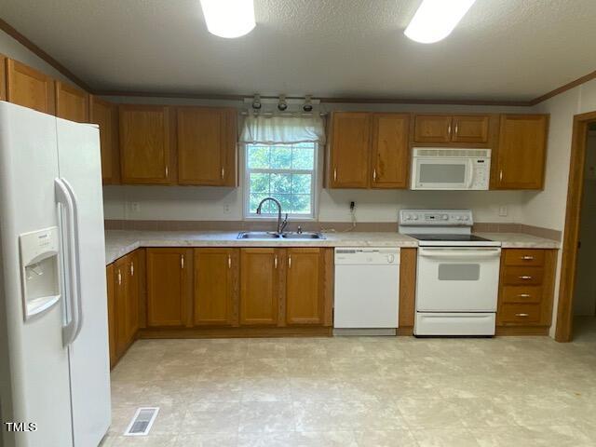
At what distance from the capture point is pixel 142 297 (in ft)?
11.1

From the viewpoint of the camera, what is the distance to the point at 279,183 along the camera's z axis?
13.2 ft

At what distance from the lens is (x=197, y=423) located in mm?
2240

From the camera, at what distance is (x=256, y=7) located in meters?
2.09

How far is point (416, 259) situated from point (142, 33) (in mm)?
2808

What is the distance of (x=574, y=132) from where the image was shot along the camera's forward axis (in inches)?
133

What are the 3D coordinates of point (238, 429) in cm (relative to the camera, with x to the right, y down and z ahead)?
(-34, 117, 219)

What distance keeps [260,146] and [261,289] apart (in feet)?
4.80

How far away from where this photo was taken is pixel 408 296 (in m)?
3.56

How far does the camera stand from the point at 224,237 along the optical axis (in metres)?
3.53

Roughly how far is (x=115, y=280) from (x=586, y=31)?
3.49m

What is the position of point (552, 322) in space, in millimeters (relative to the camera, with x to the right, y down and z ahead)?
(2401, 935, 3625)

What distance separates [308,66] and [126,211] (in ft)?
7.58

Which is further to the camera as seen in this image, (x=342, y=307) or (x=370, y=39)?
(x=342, y=307)

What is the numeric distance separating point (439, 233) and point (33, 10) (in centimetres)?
372

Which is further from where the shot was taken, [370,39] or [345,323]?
[345,323]

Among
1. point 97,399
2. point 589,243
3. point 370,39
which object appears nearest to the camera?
point 97,399

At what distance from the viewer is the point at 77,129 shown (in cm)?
173

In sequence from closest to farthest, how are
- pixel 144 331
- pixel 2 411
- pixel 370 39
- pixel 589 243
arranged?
pixel 2 411 < pixel 370 39 < pixel 144 331 < pixel 589 243

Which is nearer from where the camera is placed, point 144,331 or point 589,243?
point 144,331

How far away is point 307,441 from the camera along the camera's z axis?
6.86 feet

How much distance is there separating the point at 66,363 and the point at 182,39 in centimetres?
200

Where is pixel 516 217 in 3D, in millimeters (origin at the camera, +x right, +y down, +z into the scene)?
(2360, -65, 4156)
